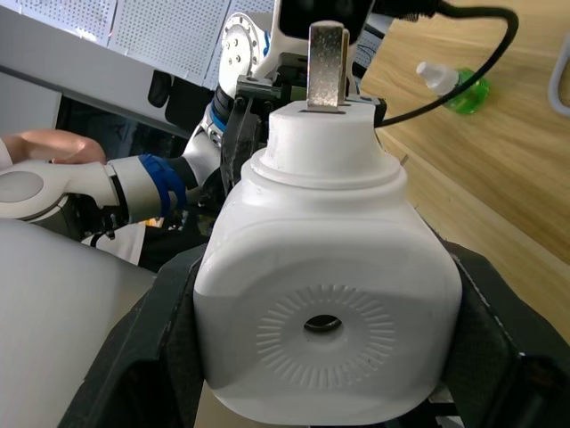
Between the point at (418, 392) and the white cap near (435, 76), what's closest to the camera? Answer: the point at (418, 392)
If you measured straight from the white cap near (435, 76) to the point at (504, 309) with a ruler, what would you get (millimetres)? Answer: 360 mm
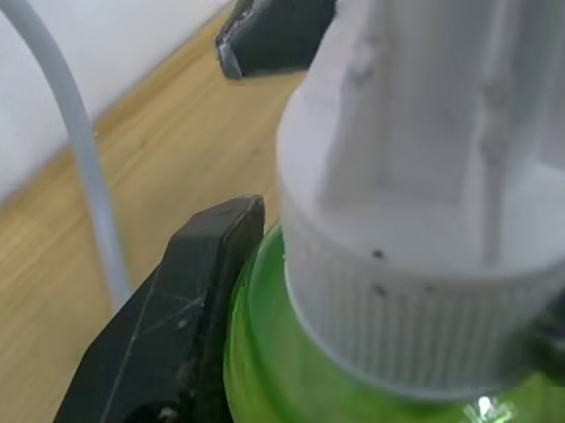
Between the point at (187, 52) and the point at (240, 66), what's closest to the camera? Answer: the point at (240, 66)
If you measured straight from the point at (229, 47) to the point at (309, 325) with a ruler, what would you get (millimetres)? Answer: 35 mm
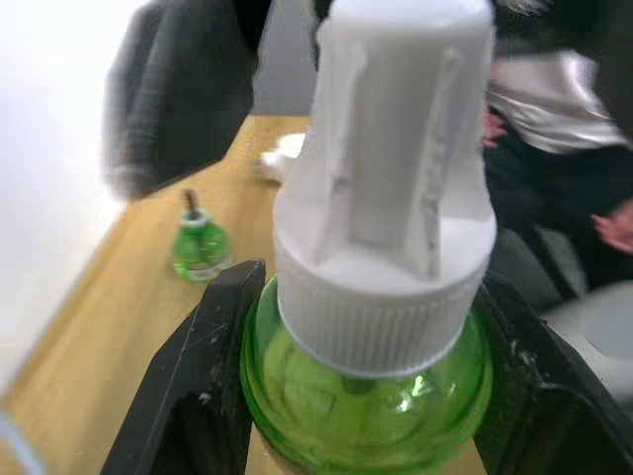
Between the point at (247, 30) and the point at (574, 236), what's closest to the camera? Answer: the point at (247, 30)
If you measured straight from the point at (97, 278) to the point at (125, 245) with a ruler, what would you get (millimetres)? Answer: 42 mm
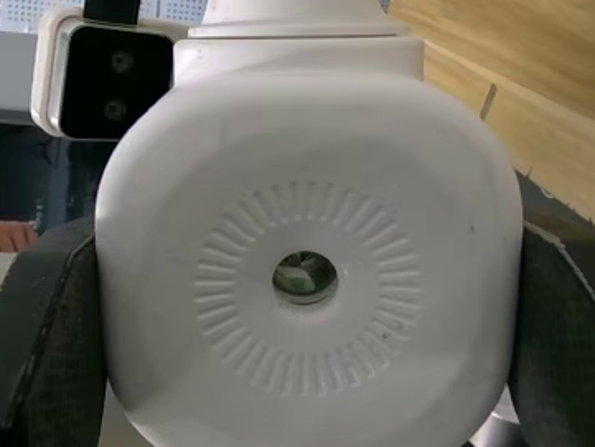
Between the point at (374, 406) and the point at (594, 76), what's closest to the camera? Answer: the point at (374, 406)
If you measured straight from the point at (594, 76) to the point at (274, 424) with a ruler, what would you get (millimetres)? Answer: 361 mm
